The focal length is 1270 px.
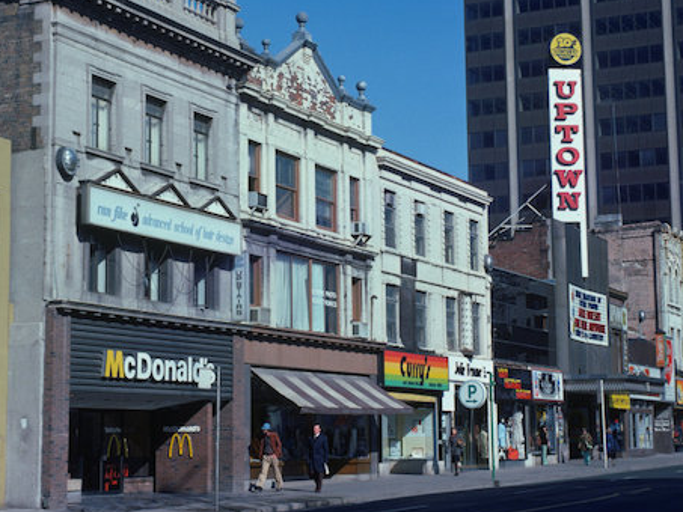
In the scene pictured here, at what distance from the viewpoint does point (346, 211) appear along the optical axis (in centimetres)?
4658

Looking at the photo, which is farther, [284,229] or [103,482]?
[284,229]

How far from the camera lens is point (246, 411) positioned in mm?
39702

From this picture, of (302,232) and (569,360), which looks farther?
(569,360)

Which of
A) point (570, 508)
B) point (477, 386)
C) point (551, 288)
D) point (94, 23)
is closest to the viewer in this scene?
point (570, 508)

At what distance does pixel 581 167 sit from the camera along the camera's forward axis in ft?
233

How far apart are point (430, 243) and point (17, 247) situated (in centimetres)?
2393

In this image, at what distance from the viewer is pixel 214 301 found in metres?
38.7

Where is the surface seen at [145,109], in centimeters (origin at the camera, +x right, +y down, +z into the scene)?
(-559, -419, 3607)

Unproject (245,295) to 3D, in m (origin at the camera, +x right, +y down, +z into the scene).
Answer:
(-3.01, 1.25, 39.72)

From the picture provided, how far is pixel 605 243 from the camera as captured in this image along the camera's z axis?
3020 inches

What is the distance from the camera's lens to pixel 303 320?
43695mm

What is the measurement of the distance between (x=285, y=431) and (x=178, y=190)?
35.1 feet

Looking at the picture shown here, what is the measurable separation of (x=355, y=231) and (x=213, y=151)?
939cm

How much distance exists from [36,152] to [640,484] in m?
21.5

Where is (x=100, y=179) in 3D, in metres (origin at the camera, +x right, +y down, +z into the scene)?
(-6.38, -2.01, 33.44)

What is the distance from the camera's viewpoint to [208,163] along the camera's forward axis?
128ft

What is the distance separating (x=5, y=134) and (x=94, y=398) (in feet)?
23.8

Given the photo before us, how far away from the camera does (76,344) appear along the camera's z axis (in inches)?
1269

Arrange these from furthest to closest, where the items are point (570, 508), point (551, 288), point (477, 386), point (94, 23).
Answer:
point (551, 288), point (477, 386), point (94, 23), point (570, 508)

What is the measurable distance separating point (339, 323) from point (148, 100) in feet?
42.2

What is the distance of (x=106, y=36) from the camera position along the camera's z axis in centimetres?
3438
